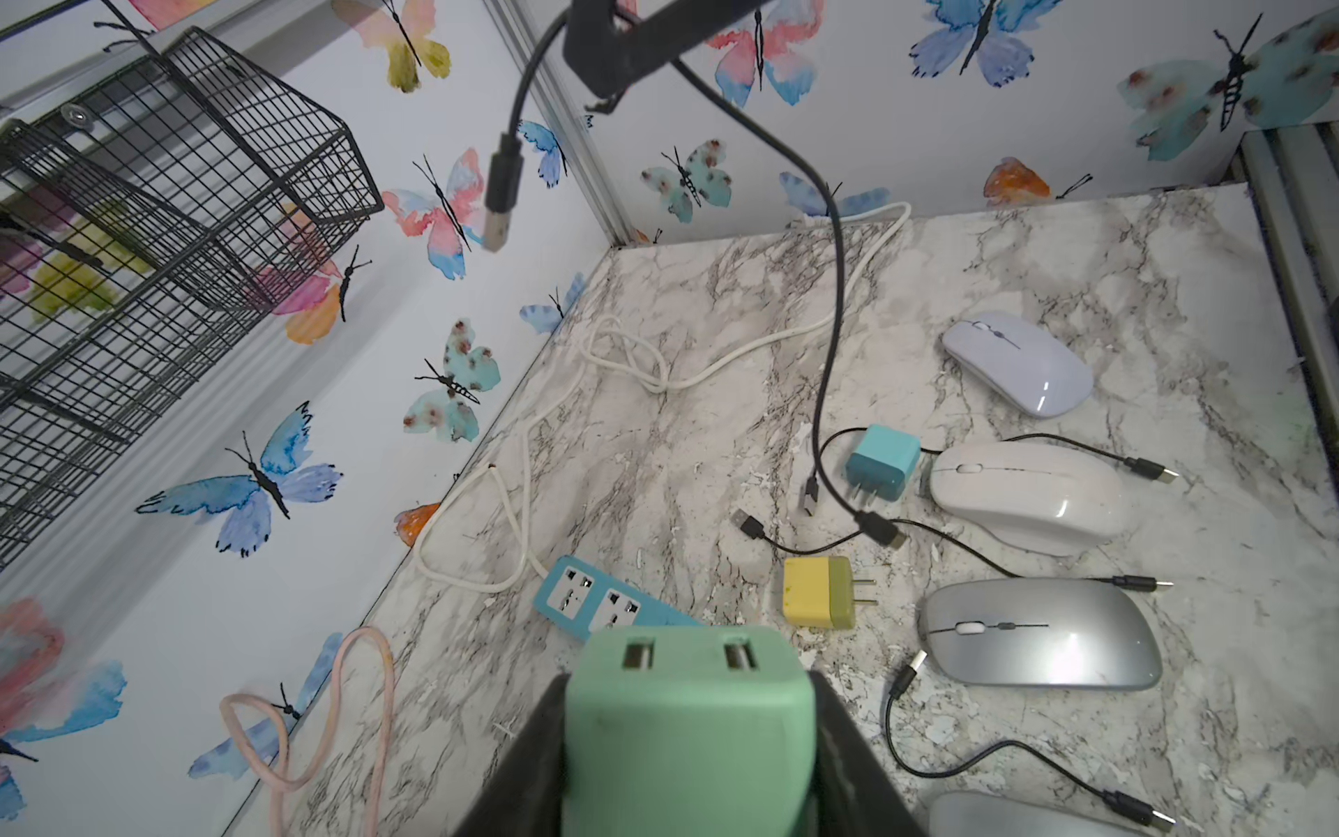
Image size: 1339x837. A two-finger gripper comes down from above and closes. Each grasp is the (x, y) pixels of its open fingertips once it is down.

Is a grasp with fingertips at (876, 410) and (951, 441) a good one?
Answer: No

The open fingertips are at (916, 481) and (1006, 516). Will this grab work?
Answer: No

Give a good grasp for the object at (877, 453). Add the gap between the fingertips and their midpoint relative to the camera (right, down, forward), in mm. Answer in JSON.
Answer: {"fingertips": [[838, 466], [928, 455]], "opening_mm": 67, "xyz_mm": [166, 26, 378]}

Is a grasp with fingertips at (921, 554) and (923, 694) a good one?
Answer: No

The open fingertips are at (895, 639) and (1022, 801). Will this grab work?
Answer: No

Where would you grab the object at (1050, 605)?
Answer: [[1027, 569], [1089, 719]]

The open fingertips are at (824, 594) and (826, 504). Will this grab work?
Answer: No

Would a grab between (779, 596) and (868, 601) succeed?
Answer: Yes

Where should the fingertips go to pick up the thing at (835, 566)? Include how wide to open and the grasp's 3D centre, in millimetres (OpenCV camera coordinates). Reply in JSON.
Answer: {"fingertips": [[775, 596], [873, 600]], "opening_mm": 68, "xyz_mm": [104, 114, 335]}

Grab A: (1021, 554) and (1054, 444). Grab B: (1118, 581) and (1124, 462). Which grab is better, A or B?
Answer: A

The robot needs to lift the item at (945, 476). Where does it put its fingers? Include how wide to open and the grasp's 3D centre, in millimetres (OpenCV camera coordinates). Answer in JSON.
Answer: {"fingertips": [[1020, 555], [1029, 438]], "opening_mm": 89, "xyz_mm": [242, 43, 326]}

